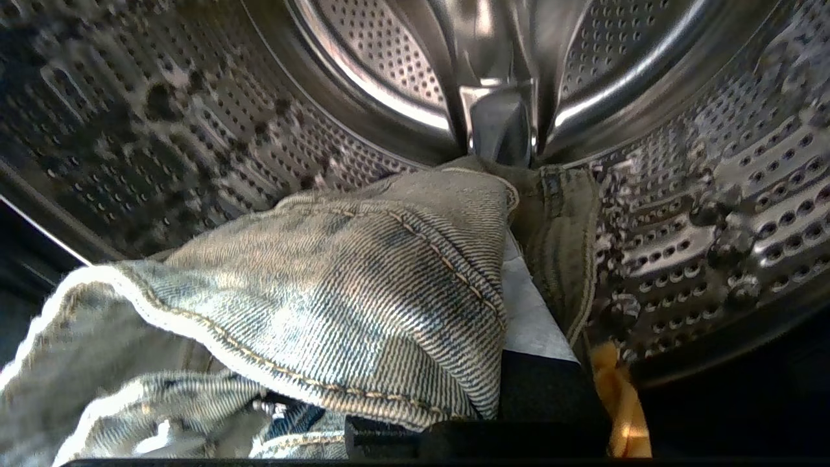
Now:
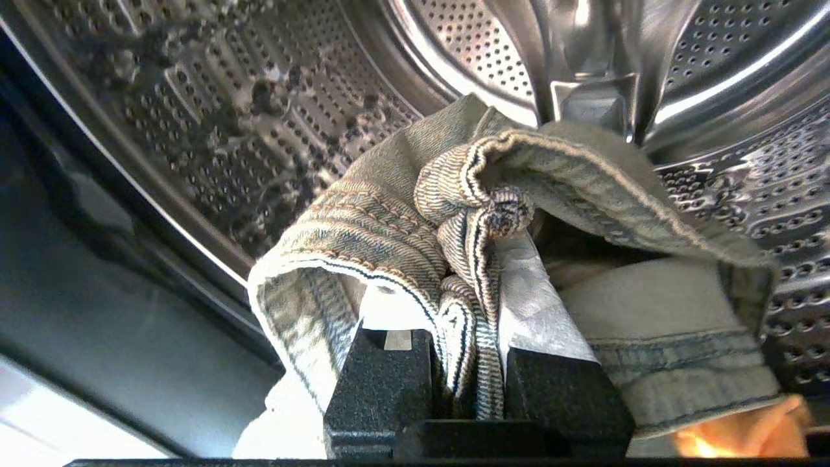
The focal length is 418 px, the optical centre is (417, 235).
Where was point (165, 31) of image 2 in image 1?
[36, 26]
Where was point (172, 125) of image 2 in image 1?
[50, 129]
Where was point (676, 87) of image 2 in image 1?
[570, 93]
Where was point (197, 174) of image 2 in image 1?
[83, 182]
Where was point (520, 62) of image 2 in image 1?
[430, 69]
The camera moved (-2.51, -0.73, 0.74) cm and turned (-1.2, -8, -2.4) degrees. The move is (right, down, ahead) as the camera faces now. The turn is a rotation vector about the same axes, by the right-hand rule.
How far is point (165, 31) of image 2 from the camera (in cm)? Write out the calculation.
Same point in image 1: (36, 26)
Lens distortion: small
Without the rotation = (36, 26) rotated by (1.2, 8, 2.4) degrees = (136, 24)
Disparity in x = 136 - 165 = -29 px
Pixels from centre = 136 - 417 = -281 px
Depth = (focal length * move right - pixels from centre * move ahead) / disparity = (418 * (-2.51) - (-281) * 0.74) / (-29) = (-1049.18 - (-207.94)) / (-29) = -841.24 / (-29) = 29.0 cm
